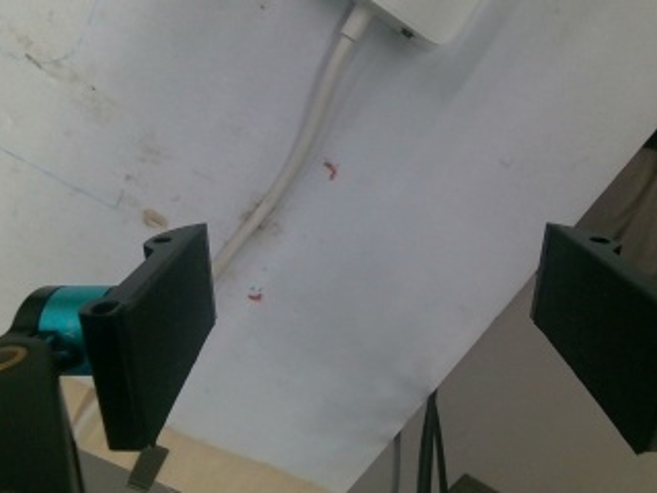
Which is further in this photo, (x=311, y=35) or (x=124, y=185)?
(x=124, y=185)

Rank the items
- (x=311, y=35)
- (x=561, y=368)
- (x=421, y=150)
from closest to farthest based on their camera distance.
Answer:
1. (x=311, y=35)
2. (x=421, y=150)
3. (x=561, y=368)

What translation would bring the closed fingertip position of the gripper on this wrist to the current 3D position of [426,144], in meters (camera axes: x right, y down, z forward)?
(0.045, -0.066, 0.143)

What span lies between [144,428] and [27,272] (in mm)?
271

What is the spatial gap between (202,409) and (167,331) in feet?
0.892

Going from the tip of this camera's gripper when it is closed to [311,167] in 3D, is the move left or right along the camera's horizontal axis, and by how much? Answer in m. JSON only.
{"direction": "left", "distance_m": 0.021}

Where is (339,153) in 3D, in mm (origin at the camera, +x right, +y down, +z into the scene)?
(7, -54, 259)

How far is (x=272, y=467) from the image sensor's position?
0.345m

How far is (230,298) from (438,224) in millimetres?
141

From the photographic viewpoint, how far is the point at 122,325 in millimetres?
68

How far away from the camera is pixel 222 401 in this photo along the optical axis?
12.72 inches

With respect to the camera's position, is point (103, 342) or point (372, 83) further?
point (372, 83)

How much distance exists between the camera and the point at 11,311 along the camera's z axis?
0.300m

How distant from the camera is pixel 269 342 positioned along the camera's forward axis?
30.4 centimetres

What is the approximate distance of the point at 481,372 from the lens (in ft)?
3.631

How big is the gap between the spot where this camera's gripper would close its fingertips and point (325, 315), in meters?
0.187

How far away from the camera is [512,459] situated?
47.78 inches

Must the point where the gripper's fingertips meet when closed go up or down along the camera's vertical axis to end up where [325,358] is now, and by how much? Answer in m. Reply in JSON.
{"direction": "down", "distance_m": 0.070}

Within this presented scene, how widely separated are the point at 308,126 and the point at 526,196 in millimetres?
136

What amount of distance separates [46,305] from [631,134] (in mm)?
293

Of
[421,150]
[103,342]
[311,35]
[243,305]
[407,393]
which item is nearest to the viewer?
[103,342]

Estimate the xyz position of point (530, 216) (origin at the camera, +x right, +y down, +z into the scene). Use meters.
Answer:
(0.124, -0.018, 0.270)

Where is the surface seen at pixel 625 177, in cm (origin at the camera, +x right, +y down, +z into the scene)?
(25.5, -5.9, 37.7)

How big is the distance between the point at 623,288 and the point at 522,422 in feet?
4.140

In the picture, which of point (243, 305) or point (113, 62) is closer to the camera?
point (113, 62)

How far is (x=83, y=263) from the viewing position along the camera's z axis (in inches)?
11.29

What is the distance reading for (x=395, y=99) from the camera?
0.814 feet
